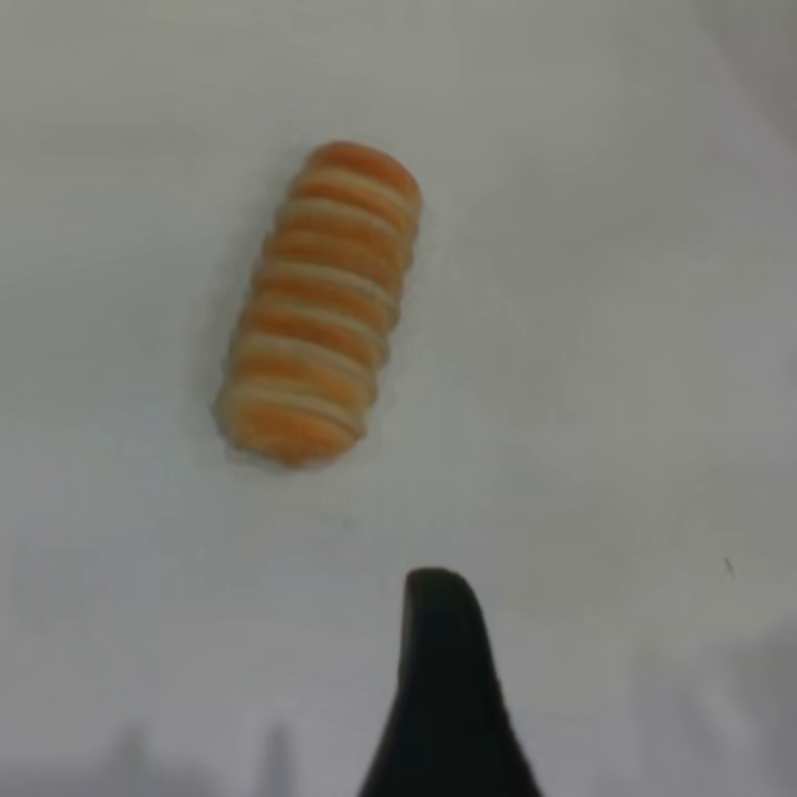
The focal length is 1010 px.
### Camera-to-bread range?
Roughly 16.1 inches

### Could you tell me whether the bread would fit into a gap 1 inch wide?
No

